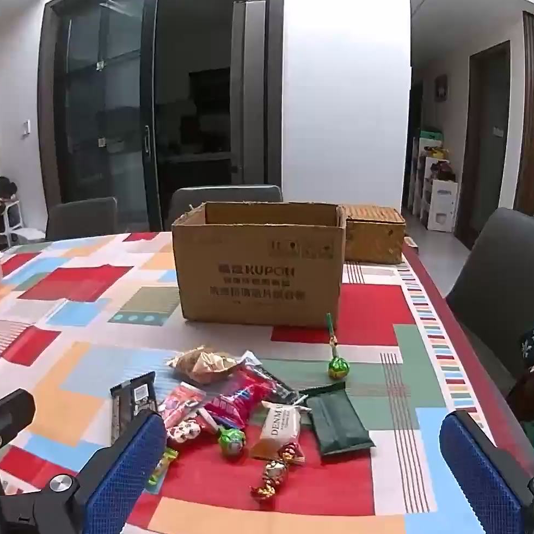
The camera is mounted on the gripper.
**Question:** Let's figure out how wide the green pouch is. Tell me briefly.
**Answer:** Approximately 4.9 cm.

